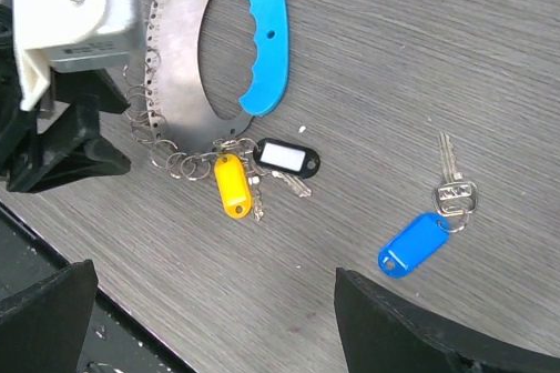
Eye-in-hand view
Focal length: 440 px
Query: If the yellow tag near <230, 171> were shoved straight toward the blue-tagged key near <426, 234>, which way would it slide in the camera's view, left or right?
[a] right [b] left
Result: [a]
Query: When a scanner sweeps this picture from top to bottom, does it reach the blue-tagged key near <426, 234> later than the yellow tag near <230, 171>?
[a] no [b] yes
Result: [b]
